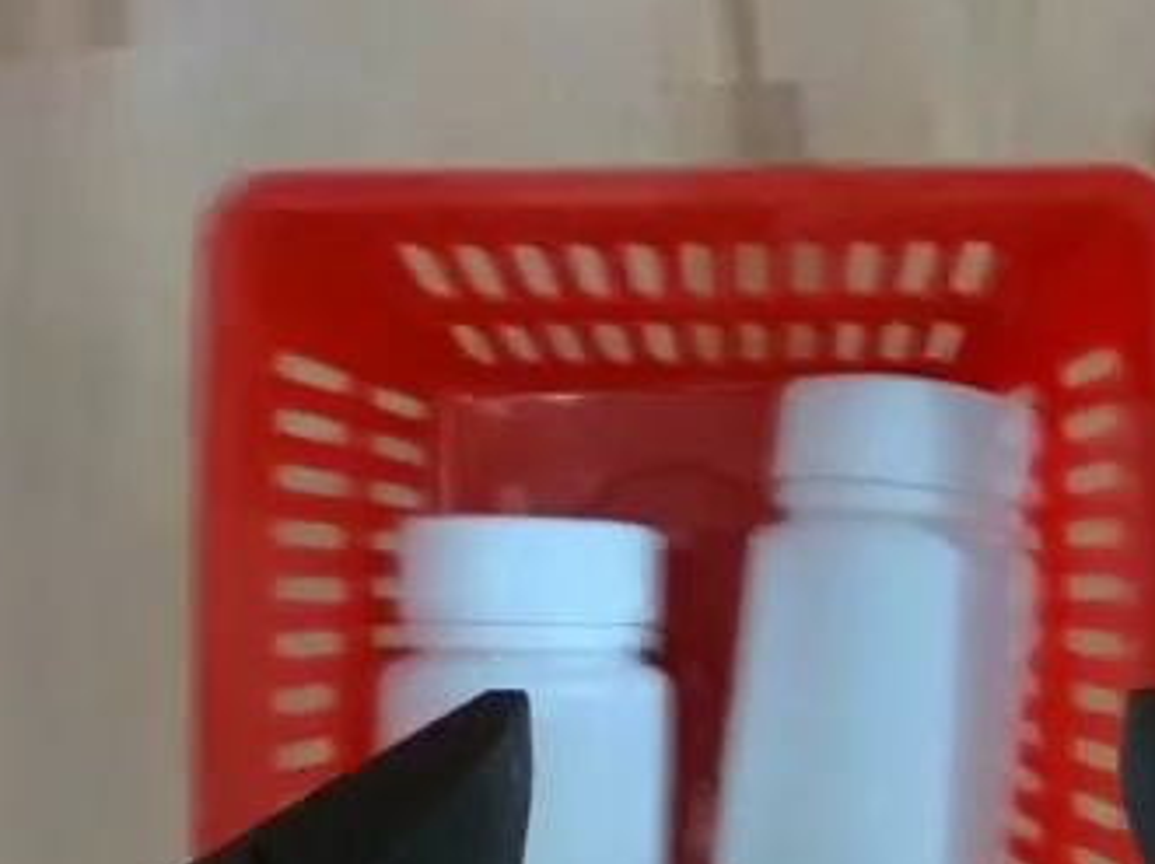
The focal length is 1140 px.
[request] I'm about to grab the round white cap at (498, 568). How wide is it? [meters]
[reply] 0.014 m
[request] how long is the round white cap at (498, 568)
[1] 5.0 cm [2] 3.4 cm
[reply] [2] 3.4 cm
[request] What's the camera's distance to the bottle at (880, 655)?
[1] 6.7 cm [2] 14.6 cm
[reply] [2] 14.6 cm
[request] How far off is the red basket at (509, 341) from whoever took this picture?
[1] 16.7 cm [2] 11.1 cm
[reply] [1] 16.7 cm
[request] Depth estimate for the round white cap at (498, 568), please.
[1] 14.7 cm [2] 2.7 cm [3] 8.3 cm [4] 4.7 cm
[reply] [1] 14.7 cm
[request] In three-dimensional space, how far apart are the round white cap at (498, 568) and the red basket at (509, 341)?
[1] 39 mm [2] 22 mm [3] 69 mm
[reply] [1] 39 mm
